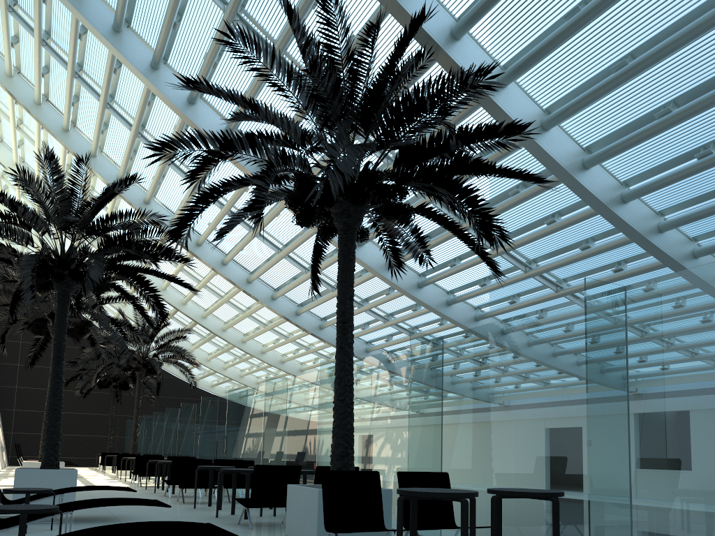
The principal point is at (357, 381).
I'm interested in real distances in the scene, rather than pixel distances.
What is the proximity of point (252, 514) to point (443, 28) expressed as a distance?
26.5ft

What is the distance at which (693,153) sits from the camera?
9124 mm

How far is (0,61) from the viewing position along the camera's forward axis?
16948mm

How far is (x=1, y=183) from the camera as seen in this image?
2535 cm

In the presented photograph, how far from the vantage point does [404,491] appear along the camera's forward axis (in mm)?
4932

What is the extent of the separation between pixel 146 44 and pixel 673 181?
10.7 metres

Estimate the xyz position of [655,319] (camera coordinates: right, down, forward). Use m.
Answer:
(2.58, -0.53, 5.25)

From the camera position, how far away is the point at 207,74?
12.0 meters

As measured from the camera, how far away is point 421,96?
24.3 feet

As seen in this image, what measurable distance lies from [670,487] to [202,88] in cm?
663

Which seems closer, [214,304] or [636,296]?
[636,296]

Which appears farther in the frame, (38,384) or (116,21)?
(38,384)

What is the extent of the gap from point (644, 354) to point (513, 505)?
7.23 feet

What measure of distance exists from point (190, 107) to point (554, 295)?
8.93m

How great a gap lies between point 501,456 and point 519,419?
1.65 ft

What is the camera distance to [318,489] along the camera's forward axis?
7.04 metres

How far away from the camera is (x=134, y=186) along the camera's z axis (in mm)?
18309

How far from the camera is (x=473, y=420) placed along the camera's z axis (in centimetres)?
736

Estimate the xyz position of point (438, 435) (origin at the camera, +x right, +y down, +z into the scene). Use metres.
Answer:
(1.05, 0.70, 7.88)

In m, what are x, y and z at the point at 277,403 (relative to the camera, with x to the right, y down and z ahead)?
(-1.70, 0.48, 12.91)

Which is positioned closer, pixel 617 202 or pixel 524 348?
pixel 524 348

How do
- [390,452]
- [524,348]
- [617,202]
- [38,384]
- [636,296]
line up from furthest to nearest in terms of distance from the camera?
[38,384], [617,202], [390,452], [524,348], [636,296]

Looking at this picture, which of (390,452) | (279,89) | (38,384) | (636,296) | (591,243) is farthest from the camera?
(38,384)
